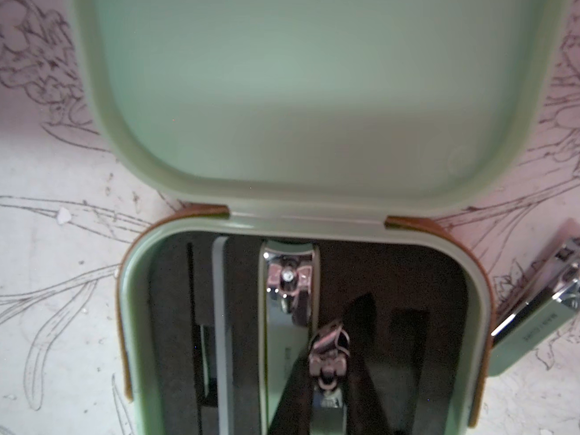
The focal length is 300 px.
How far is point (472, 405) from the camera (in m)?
0.098
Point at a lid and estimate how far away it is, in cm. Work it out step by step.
Pixel: (333, 80)
Edge pixels: (85, 81), (542, 81)
Size in pixels = 542 - 85 = 457 px
Actual size: about 13.7 cm
Distance from the camera = focal length * actual size / size in pixels = 300 * 13.7 / 457 = 9.0 cm
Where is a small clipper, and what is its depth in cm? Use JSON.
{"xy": [569, 282], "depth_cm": 9.2}
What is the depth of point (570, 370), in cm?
11.2
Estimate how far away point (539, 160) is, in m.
0.093
